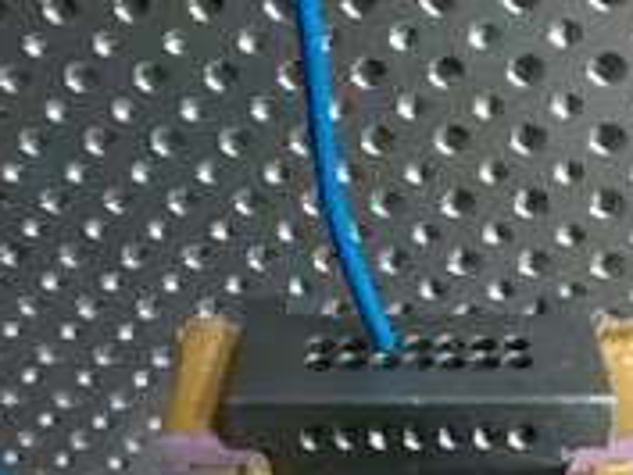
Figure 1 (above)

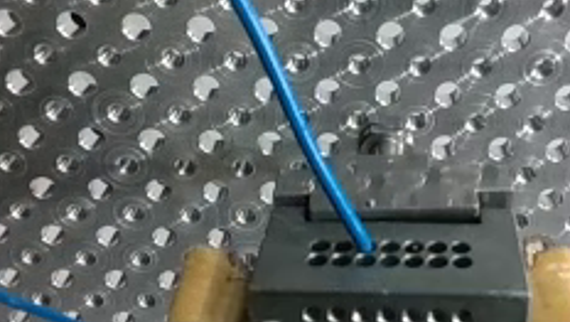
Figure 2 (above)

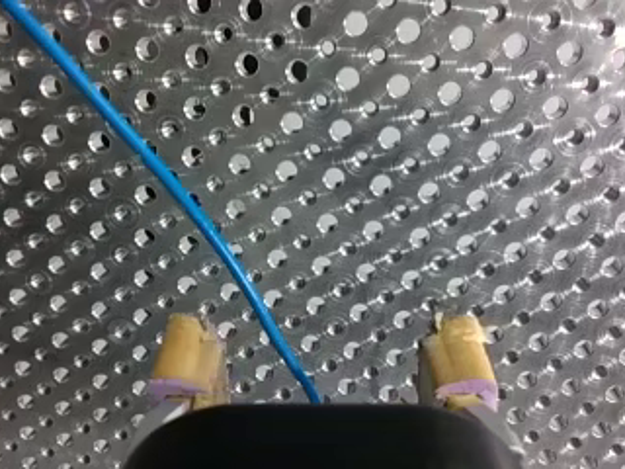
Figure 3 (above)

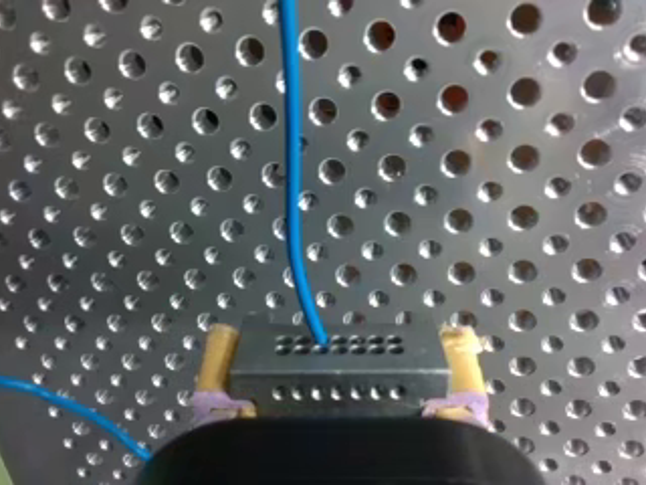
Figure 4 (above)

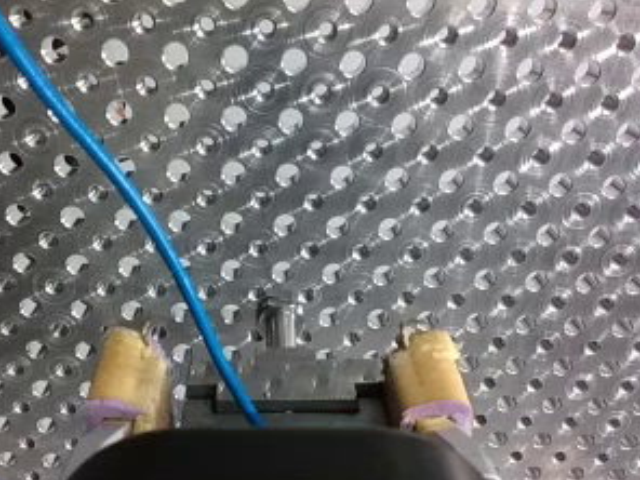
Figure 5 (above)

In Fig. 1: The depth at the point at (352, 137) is 286 mm.
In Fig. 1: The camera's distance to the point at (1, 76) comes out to 303 mm.
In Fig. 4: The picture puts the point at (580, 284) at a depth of 201 mm.
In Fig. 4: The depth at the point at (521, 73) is 175 mm.
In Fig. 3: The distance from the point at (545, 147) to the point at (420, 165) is 48 mm.
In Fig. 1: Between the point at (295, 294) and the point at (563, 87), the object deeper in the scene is the point at (295, 294).
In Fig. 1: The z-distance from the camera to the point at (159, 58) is 287 mm.
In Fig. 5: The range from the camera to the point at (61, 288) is 250 mm.
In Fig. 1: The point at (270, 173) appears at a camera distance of 301 mm.
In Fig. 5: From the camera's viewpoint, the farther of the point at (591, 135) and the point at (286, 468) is the point at (591, 135).
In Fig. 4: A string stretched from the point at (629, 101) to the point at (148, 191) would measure 157 mm.
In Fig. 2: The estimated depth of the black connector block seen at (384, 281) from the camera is 112 mm.
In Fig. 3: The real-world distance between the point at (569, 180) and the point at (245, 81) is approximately 134 mm.
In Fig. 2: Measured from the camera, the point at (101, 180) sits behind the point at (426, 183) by 144 mm.
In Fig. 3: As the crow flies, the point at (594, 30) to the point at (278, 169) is 129 mm.
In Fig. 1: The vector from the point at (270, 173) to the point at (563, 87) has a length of 86 mm.
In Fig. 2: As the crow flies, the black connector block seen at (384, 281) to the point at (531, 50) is 144 mm.
